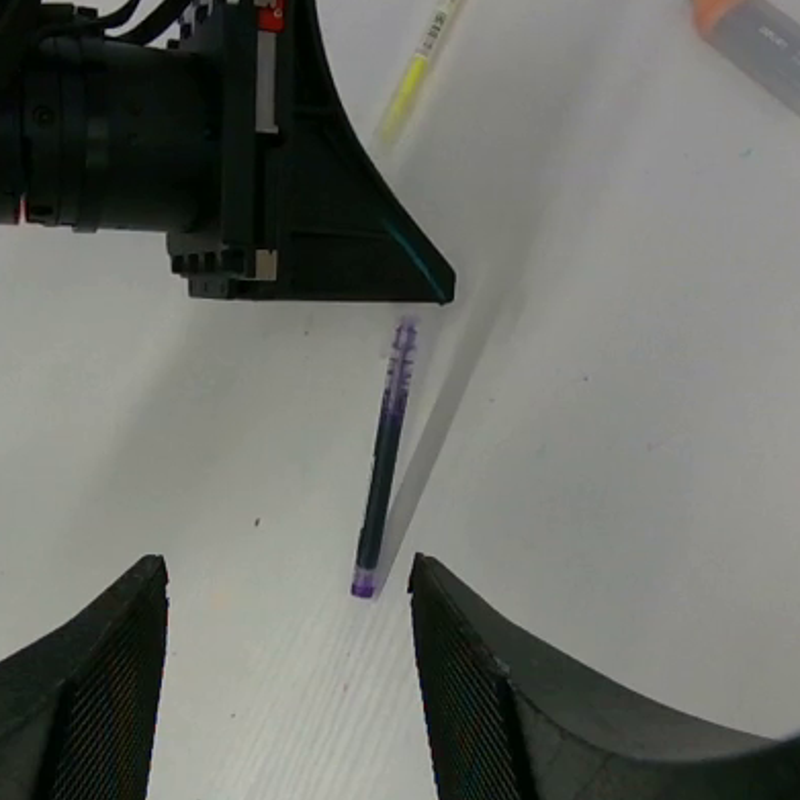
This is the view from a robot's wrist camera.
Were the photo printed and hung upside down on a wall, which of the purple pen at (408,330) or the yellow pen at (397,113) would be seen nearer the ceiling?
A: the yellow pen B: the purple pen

B: the purple pen

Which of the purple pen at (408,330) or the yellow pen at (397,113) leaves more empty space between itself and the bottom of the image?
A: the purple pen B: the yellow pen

B: the yellow pen

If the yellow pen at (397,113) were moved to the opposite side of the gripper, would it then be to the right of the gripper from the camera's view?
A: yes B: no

B: no

